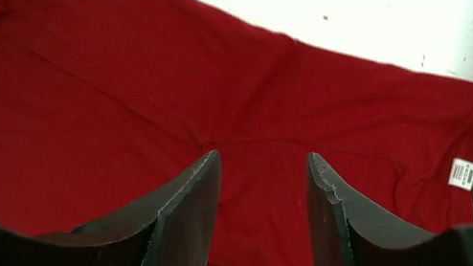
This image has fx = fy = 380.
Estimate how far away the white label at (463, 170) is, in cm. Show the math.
Actual size ~ 2.7 cm
Endpoints: (459, 187), (466, 161)
Size in the image = sqrt((466 - 459)**2 + (187 - 161)**2) = 27 px
Depth = focal length * actual size / size in the image = 380 * 2.7 / 27 = 38.0 cm
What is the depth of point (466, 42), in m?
0.40
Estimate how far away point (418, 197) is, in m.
0.36
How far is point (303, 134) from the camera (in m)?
0.37
